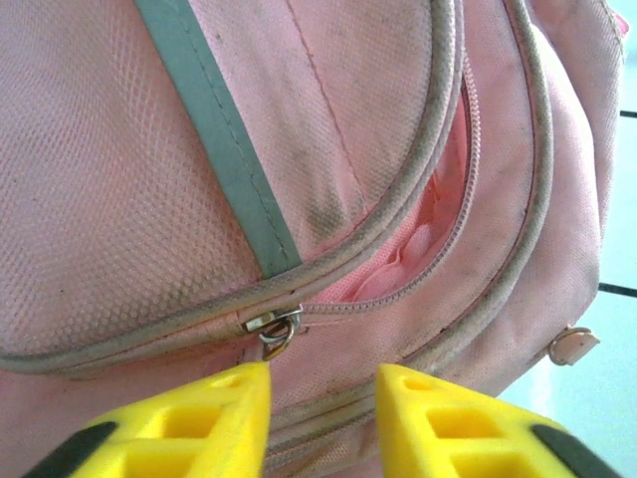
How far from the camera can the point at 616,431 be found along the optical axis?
156 mm

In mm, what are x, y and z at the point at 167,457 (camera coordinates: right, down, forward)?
(-22, 33, 59)

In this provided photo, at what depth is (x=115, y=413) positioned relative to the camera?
68 millimetres

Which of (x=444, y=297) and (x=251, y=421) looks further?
(x=444, y=297)

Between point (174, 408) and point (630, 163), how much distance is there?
0.233m

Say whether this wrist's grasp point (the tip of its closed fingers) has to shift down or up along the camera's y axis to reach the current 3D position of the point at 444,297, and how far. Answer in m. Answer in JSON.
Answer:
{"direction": "up", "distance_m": 0.019}

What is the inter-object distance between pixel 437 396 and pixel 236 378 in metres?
0.041

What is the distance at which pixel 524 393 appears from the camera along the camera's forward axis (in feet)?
0.538

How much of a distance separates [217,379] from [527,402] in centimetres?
14.1

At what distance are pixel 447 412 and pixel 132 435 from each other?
54mm

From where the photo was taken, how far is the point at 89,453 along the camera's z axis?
0.057 m

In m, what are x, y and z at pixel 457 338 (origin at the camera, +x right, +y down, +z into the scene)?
(0.037, 0.025, 0.103)

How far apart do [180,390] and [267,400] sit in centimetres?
1.9

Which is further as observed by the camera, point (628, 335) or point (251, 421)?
point (628, 335)

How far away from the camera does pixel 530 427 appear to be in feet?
0.209

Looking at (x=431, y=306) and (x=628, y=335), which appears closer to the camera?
(x=431, y=306)

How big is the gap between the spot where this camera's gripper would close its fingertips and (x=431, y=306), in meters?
0.035

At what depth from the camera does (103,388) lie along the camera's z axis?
4.03 inches

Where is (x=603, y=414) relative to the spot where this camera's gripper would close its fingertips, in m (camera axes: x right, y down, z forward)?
(0.115, 0.036, 0.065)

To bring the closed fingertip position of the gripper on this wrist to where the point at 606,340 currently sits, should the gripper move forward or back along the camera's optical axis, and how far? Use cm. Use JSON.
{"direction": "forward", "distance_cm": 7.4}

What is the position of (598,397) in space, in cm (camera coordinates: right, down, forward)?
(11.6, 6.5, 16.1)

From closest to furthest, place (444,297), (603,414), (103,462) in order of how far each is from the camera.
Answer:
1. (103,462)
2. (444,297)
3. (603,414)

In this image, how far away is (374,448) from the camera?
107 millimetres

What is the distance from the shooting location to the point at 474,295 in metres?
0.105

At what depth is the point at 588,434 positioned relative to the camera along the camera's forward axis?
0.513 ft

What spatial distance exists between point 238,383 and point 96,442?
0.028 metres

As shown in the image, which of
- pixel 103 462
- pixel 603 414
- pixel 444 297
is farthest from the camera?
pixel 603 414
